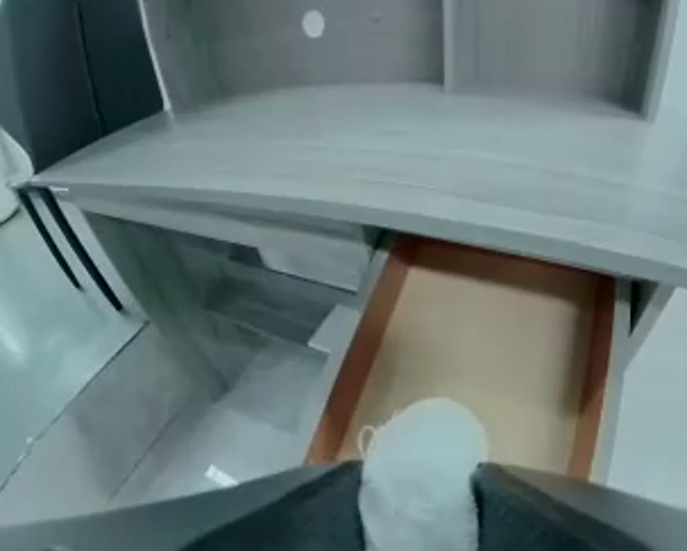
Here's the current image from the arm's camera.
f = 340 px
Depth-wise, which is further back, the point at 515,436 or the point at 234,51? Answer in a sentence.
Of the point at 515,436 and the point at 234,51, the more distant from the viewpoint is the point at 234,51.

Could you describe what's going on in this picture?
A camera on a gripper looks down at a grey desk with raised compartments at the back and a drawer pulled out below the top. A soft-looking white item with a thin loop of string is at the bottom of the view, between the dark gripper fingers. A pale floor and some dark furniture show around the desk.

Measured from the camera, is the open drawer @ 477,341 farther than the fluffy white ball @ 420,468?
Yes

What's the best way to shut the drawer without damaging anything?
Push its front gently and evenly.

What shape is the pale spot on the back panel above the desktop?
It is round, like a small disc.

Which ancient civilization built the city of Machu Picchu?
The Inca built Machu Picchu in the 15th century.

